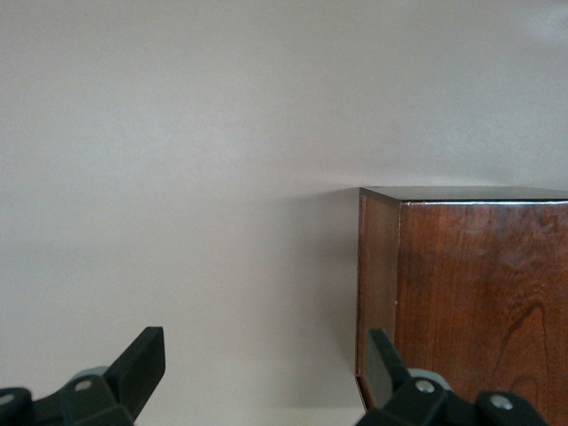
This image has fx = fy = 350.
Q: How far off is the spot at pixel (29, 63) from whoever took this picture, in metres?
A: around 0.551 metres
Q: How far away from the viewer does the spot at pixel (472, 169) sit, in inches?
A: around 22.5 inches
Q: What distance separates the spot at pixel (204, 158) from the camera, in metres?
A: around 0.571 metres
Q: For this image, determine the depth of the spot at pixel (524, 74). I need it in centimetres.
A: around 55.0 centimetres
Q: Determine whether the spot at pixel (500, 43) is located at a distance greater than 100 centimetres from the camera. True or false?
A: false
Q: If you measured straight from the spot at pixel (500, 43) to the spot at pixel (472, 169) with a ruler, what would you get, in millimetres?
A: around 201 millimetres
